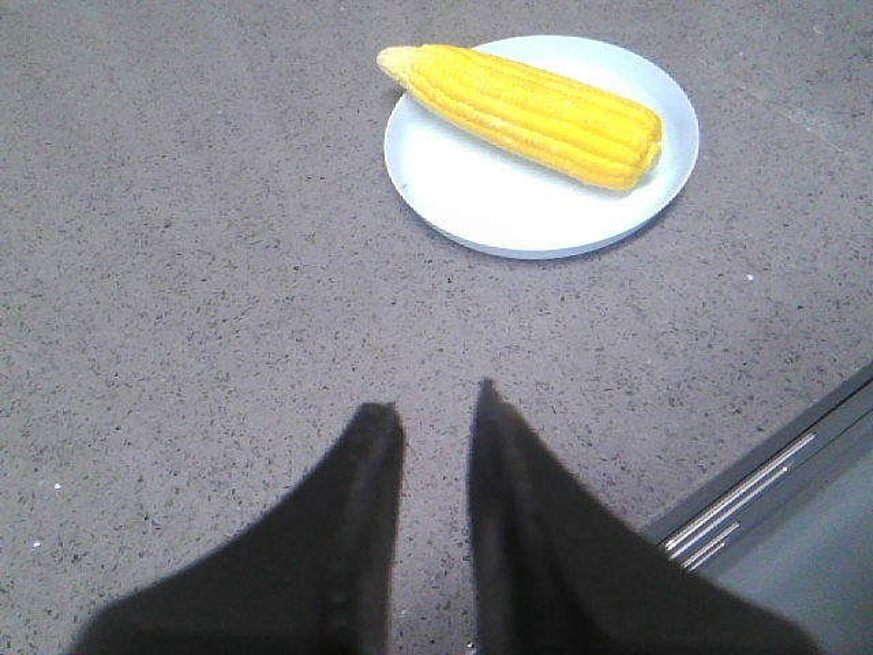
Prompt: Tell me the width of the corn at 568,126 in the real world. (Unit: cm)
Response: That'd be about 4.8 cm.

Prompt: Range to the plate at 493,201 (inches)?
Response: Somewhere near 15.3 in.

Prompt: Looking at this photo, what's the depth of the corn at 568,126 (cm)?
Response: Its depth is about 36.5 cm.

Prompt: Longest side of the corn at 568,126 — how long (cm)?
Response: Approximately 18.4 cm.

